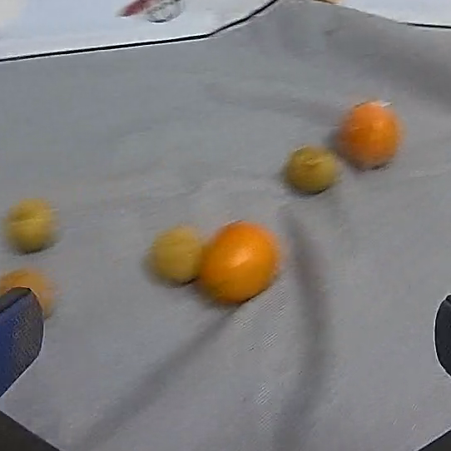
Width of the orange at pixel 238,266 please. 33 mm
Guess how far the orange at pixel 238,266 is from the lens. 269 mm
